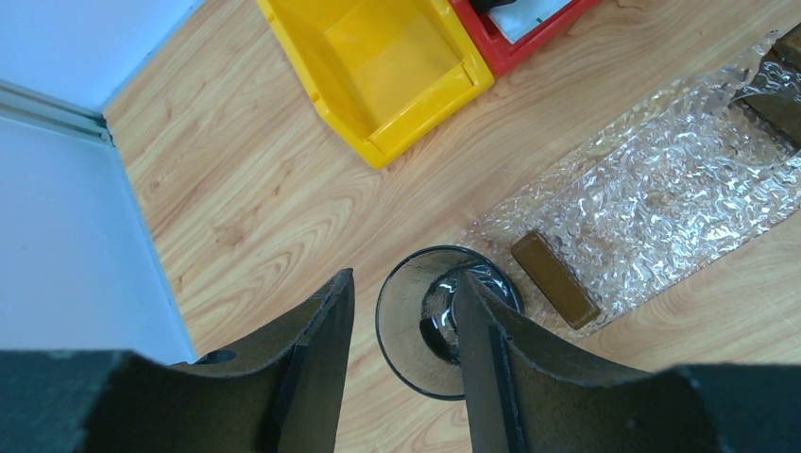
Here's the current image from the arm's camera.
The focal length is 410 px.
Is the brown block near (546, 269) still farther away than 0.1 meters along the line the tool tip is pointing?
No.

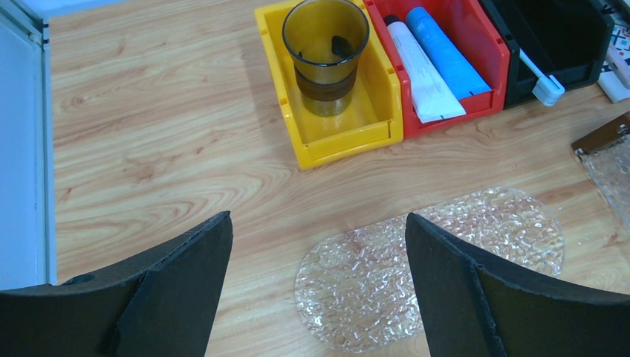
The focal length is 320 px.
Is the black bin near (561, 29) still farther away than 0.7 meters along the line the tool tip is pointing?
No.

